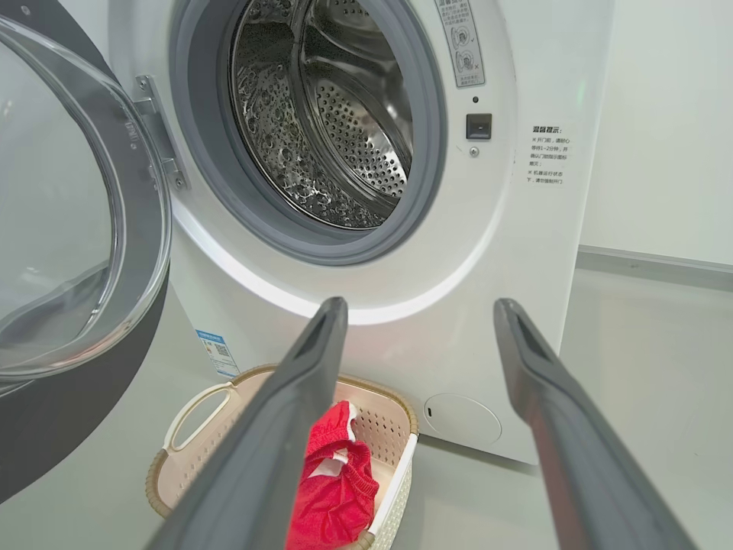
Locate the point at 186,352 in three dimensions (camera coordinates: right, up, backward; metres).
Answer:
(-0.384, -0.166, -0.827)

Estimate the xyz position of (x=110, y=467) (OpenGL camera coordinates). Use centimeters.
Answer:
(-40.2, -30.2, -59.2)

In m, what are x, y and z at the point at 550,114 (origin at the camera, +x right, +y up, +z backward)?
(0.134, 0.118, -0.269)

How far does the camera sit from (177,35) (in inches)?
15.93

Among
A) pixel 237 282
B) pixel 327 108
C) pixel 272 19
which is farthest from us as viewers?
pixel 327 108

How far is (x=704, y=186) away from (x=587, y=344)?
386 mm

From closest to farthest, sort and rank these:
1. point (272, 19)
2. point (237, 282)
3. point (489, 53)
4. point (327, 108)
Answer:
1. point (489, 53)
2. point (237, 282)
3. point (272, 19)
4. point (327, 108)

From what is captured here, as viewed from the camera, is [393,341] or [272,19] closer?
[393,341]

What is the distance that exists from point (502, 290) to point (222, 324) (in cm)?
42.9

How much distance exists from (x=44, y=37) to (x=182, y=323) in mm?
653

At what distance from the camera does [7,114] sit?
14.01 inches

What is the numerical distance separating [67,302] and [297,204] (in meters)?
0.288

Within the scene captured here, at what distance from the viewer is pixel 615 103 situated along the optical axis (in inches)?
26.93

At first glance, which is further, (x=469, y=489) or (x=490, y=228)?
(x=469, y=489)

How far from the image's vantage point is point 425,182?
35.3cm

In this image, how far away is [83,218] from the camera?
419mm

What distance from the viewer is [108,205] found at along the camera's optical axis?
0.437 metres

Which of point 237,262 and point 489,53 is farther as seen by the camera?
point 237,262

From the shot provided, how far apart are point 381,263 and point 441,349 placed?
0.121 metres

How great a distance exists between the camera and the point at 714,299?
2.424 feet

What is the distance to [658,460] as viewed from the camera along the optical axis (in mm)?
463

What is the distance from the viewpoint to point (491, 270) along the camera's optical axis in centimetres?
35.0

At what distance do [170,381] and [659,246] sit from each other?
105.8 cm
